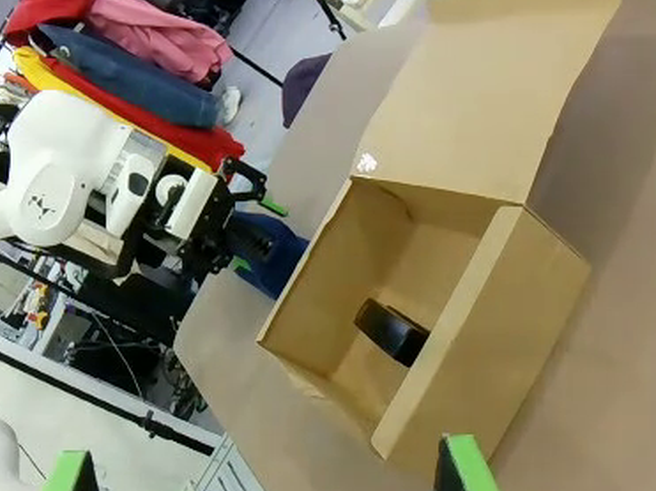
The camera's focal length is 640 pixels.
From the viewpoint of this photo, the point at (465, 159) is 0.46 m away.
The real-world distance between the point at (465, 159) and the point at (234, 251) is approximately 0.36 m.
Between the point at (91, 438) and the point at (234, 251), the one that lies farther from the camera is the point at (91, 438).
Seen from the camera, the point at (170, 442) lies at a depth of 1.27 m.
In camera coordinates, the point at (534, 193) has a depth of 0.51 m.
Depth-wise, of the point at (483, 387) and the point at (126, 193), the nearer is the point at (483, 387).
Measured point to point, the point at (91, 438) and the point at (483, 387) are 0.99 m apart.
